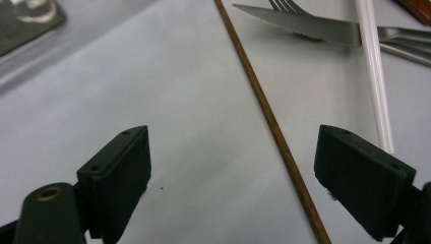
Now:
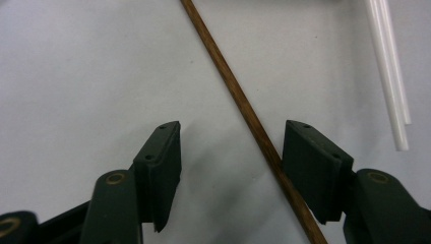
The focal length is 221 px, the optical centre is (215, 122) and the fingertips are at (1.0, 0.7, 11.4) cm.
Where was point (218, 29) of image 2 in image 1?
[259, 70]
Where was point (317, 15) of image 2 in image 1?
[332, 68]
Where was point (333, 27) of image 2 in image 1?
[343, 78]
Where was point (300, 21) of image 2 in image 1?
[319, 71]
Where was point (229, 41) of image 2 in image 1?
[266, 79]
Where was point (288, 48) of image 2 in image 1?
[309, 89]
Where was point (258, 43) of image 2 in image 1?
[288, 83]
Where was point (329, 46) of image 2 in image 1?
[339, 91]
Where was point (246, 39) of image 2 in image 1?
[279, 79]
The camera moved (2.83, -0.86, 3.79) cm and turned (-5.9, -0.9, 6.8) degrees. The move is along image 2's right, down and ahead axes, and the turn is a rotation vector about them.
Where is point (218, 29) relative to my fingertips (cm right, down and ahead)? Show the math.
Match in image 1: (259, 70)
Lens distortion: small
With the camera's turn undone = (259, 70) rotated by (5.9, 0.9, -6.8) degrees = (256, 40)
Disparity in x = 256 - 218 = 38 px
Pixels from centre = 256 - 215 = 41 px
Depth = (focal length * move right - pixels from centre * move ahead) / disparity = (221 * 2.83 - 41 * 3.79) / 38 = (625.43 - 155.39) / 38 = 470.04 / 38 = 12.4 cm
Right of the camera = (x - centre x) * depth / focal length = (218 - 215) * 12.4 / 221 = 0.2 cm
Down from the camera = (y - centre y) * depth / focal length = (29 - 122) * 12.4 / 221 = -5.2 cm
Offset = (right, down, depth) - fingertips = (0.2, -5.2, 12.4) - (1.0, 0.7, 11.4) = (-0.8, -5.9, 1.0) cm
Between the fingers? no
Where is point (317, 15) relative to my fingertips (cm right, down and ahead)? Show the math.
Match in image 1: (332, 68)
Lens distortion: small
With the camera's turn undone = (332, 68) rotated by (5.9, 0.9, -6.8) degrees = (332, 28)
Disparity in x = 332 - 317 = 15 px
Pixels from centre = 332 - 215 = 117 px
Depth = (focal length * move right - pixels from centre * move ahead) / disparity = (221 * 2.83 - 117 * 3.79) / 15 = (625.43 - 443.43) / 15 = 182 / 15 = 12.1 cm
Right of the camera = (x - centre x) * depth / focal length = (317 - 215) * 12.1 / 221 = 5.6 cm
Down from the camera = (y - centre y) * depth / focal length = (15 - 122) * 12.1 / 221 = -5.9 cm
Offset = (right, down, depth) - fingertips = (5.6, -5.9, 12.1) - (1.0, 0.7, 11.4) = (4.6, -6.6, 0.7) cm
Between the fingers? no
